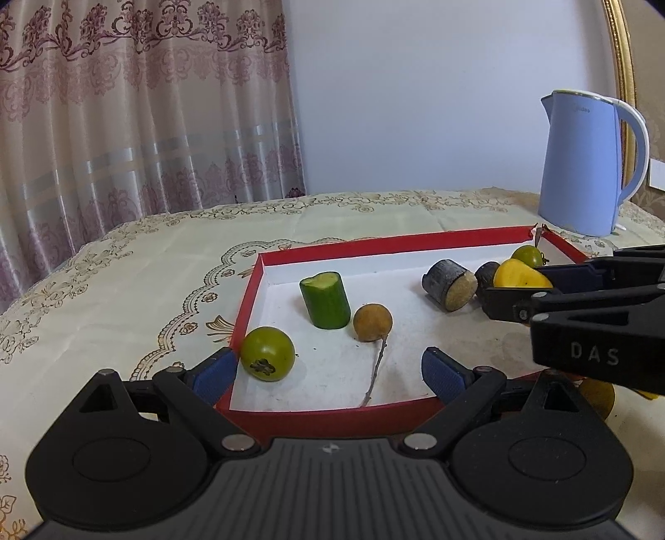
the spot at pixel <419, 172> depth from viewpoint - 44 inches
nearer of the spot at pixel <203, 313> and the spot at pixel <279, 84> - the spot at pixel <203, 313>
more distant: the spot at pixel <420, 278> or the spot at pixel <385, 53> - the spot at pixel <385, 53>
the spot at pixel <528, 303> camera distance - 5 inches
measured distance the spot at pixel <420, 278> to the spot at pixel <279, 84> - 47 inches
the spot at pixel <119, 59> distance from lens - 21 inches
real distance the spot at pixel <528, 303> to the spot at pixel <419, 172> - 44 inches
